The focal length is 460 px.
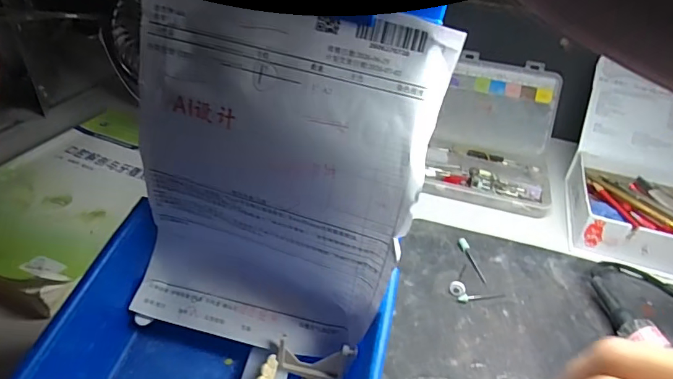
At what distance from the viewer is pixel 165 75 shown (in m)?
0.22

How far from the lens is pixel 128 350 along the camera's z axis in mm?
270

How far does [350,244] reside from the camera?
0.23 meters

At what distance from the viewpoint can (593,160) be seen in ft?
1.70

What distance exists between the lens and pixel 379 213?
0.21 m

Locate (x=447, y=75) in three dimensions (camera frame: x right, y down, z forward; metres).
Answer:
(0.049, -0.050, 0.200)

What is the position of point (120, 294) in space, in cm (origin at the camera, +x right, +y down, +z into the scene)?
(-12.1, 5.9, 25.6)

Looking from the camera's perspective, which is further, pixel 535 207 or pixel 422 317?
pixel 535 207

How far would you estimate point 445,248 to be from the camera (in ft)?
1.42

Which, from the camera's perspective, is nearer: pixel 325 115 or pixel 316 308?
pixel 325 115

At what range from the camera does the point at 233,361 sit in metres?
0.27

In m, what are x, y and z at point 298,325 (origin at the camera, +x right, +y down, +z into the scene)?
(-0.022, 0.080, 0.270)

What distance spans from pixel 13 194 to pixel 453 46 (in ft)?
1.40

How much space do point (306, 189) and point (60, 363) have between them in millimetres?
144

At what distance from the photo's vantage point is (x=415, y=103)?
200 millimetres

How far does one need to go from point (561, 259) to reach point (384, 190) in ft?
0.99

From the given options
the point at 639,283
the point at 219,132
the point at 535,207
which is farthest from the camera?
the point at 535,207

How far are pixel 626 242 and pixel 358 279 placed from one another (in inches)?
12.28

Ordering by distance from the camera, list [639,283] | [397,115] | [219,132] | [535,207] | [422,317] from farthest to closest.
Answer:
[535,207] > [639,283] > [422,317] > [219,132] > [397,115]

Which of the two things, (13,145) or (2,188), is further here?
(13,145)

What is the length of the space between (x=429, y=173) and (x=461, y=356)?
231 mm

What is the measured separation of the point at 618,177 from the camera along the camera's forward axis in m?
0.52

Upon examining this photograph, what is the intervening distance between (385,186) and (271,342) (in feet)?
0.40
